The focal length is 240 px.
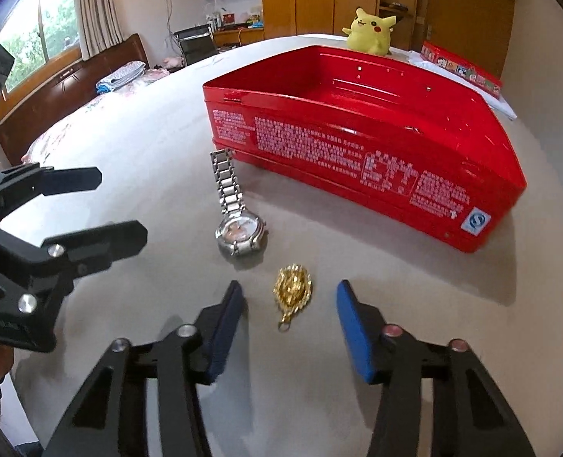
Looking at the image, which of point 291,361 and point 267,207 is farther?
point 267,207

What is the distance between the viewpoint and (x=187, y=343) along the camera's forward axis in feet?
0.229

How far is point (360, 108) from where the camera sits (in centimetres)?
26.6

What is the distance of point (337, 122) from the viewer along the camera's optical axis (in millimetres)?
126

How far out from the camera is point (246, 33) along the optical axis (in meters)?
1.842

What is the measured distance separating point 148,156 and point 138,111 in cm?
19.2

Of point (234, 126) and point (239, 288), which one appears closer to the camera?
point (239, 288)

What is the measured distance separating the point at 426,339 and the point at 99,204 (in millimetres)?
283

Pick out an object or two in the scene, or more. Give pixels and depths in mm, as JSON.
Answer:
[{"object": "gold pendant", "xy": [292, 290], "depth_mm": 122}, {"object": "silver watch", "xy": [237, 224], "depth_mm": 148}, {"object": "red tin box", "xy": [365, 158], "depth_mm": 133}]

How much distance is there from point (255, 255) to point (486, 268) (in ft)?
0.549

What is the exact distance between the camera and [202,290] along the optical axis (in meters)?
0.128

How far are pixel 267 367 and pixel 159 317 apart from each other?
2.65 inches

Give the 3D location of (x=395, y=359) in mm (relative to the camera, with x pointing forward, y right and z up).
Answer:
(59, 35, -41)

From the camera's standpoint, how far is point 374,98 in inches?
11.03

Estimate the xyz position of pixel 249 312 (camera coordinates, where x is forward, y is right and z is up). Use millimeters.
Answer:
(120, -17, -45)

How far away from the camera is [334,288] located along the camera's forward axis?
12.5cm

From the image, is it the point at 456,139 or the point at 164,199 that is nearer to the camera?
the point at 164,199

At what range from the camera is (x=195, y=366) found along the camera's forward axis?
6.3 cm
